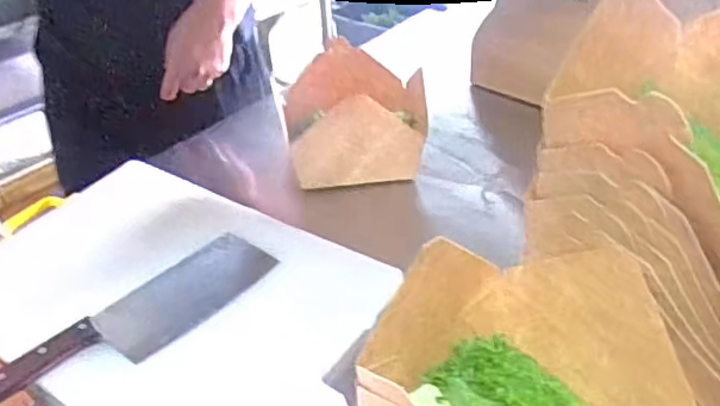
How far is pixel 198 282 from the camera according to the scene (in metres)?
0.754

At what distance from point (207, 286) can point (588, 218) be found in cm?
44.8

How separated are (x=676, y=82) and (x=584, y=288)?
6.68 inches

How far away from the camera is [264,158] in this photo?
1170mm

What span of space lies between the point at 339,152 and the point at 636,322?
19.91 inches

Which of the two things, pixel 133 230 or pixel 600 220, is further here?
pixel 133 230

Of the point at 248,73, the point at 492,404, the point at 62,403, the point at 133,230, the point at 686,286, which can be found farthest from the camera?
the point at 248,73

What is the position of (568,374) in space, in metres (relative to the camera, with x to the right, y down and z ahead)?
(0.149, 0.122, 0.499)

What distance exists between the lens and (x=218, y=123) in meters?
1.141

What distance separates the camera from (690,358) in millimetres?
412

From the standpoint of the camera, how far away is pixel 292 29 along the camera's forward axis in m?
2.215

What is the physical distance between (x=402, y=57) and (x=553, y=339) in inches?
31.25

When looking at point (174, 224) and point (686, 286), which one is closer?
point (686, 286)

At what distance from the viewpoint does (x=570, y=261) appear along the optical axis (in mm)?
469

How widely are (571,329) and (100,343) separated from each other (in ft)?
1.501

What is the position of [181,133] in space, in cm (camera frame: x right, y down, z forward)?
(-28.9, -11.2, 113.0)

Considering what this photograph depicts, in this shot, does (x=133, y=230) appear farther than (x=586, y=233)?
Yes

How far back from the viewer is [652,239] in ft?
1.286

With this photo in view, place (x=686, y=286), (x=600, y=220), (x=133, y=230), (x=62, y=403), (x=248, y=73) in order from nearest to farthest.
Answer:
1. (x=686, y=286)
2. (x=600, y=220)
3. (x=62, y=403)
4. (x=133, y=230)
5. (x=248, y=73)

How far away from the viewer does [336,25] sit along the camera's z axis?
219.7 cm

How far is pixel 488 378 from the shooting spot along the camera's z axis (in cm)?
50.8

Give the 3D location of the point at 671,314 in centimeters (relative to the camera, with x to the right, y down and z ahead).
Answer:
(18.1, 6.5, 40.6)

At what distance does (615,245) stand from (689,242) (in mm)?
60
